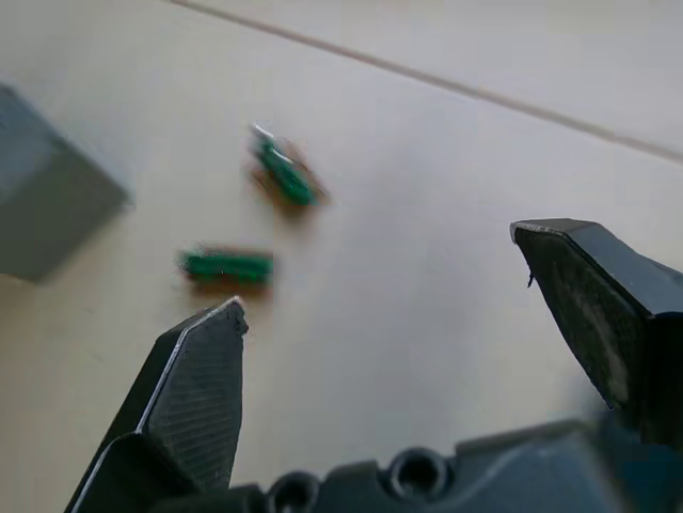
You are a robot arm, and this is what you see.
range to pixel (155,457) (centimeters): 6
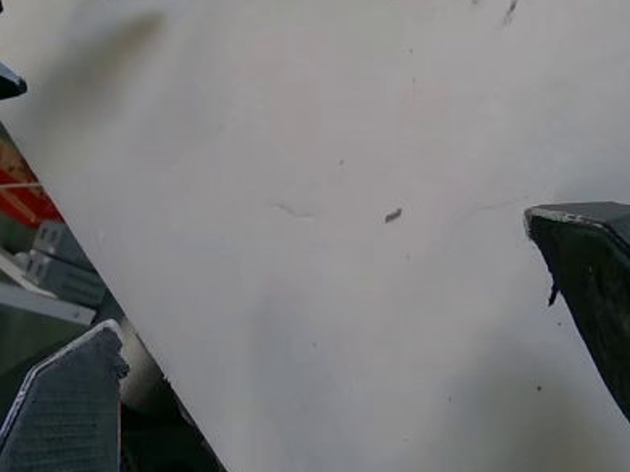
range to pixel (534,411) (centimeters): 11
